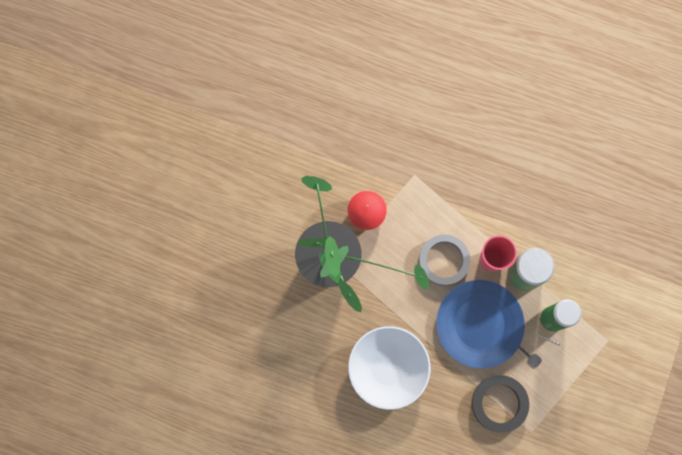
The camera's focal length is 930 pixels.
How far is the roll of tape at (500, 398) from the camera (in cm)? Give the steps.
Physical span ≈ 11.2 cm
Endpoints: (500, 375), (500, 432)
Span in the image = 432 - 375 = 57 px
Distance from the camera = focal length × physical span / span in the image = 930 × 11.2 / 57 = 182.7 cm
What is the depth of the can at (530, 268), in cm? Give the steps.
Physical span ≈ 7.2 cm
Endpoints: (520, 253), (540, 284)
Span in the image = √((540 - 520)² + (284 - 253)²) = 37 px
Distance from the camera = focal length × physical span / span in the image = 930 × 7.2 / 37 = 181.0 cm
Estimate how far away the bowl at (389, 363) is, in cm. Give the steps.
Physical span ≈ 16.3 cm
Endpoints: (389, 326), (389, 409)
Span in the image = 409 - 326 = 83 px
Distance from the camera = focal length × physical span / span in the image = 930 × 16.3 / 83 = 182.6 cm
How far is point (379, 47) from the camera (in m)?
2.936
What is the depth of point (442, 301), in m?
1.902
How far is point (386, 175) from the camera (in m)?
2.860
